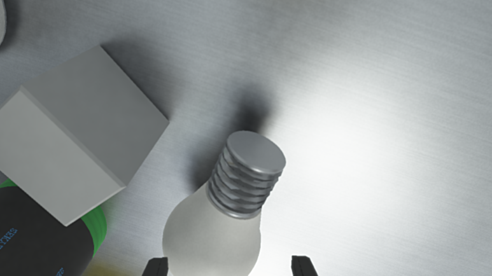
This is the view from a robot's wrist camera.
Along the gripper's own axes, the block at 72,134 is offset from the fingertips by 2 in left, 2 in up and 0 in forward.
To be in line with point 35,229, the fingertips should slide 3 in left.
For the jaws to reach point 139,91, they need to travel 2 in left, 2 in up and 2 in forward.
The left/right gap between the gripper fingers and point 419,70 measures 3 in right.
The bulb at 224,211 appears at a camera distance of 5 in.
